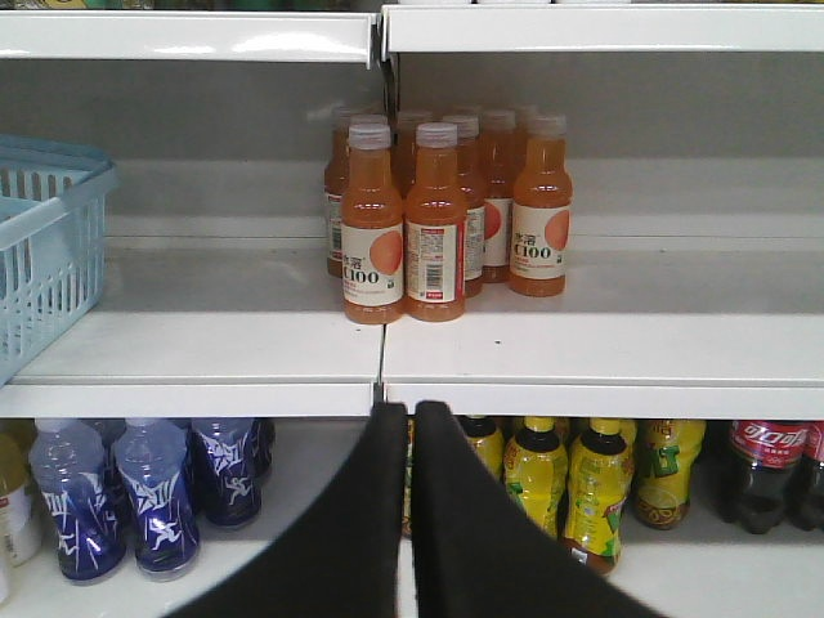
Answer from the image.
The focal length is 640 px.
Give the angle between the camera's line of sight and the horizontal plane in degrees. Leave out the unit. 26
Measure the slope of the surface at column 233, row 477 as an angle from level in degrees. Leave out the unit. 89
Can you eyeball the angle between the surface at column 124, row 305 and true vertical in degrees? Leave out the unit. 90
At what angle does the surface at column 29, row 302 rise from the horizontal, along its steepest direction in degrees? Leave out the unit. 83
